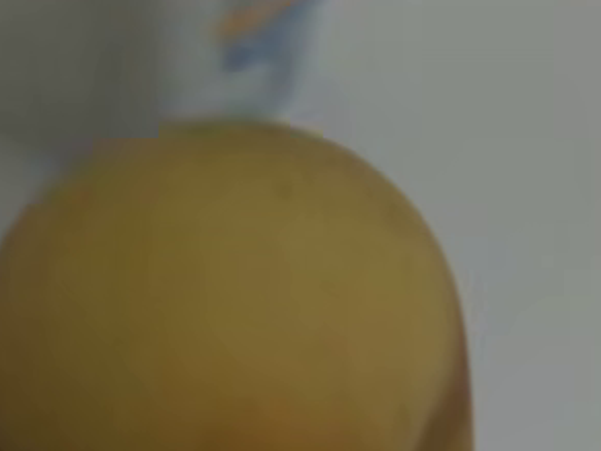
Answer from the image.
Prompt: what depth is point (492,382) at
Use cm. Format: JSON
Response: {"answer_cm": 30.1}

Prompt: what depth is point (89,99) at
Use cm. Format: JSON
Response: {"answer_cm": 31.4}

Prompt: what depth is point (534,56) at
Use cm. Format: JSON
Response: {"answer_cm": 32.3}

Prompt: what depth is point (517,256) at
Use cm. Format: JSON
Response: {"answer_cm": 31.0}

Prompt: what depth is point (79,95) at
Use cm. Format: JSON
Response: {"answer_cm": 31.5}

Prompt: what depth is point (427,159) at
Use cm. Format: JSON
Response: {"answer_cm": 31.4}

